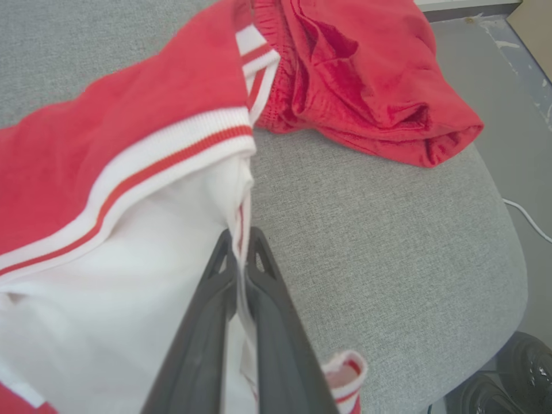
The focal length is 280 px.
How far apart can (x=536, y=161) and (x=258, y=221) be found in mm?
835

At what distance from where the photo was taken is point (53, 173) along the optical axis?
0.15 metres

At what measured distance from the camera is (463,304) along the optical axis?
0.20 metres

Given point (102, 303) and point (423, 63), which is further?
point (423, 63)

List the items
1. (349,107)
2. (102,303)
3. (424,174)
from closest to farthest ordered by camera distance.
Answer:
(102,303), (349,107), (424,174)

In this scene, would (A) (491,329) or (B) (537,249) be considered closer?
(A) (491,329)

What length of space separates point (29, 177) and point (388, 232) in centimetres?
22.2

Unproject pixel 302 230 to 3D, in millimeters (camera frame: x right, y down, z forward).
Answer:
(16, 15, 182)

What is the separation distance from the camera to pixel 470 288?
0.658ft

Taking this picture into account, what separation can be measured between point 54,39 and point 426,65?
251mm

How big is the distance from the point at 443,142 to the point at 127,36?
232 mm

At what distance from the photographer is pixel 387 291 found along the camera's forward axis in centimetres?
18.6

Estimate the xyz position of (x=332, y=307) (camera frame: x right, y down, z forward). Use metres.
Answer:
(0.035, 0.062, 0.175)

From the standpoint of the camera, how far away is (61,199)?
0.486 feet

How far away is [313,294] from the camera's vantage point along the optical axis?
174 mm

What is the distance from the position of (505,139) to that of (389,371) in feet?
2.52

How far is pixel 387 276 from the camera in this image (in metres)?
0.19

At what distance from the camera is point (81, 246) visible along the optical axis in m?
0.14

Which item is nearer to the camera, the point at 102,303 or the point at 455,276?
the point at 102,303

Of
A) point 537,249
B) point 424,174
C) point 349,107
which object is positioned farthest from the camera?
point 537,249

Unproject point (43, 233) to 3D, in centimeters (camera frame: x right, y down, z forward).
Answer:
(-12.7, 1.4, 14.2)

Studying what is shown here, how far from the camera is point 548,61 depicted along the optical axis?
819 millimetres

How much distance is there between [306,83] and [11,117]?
179mm
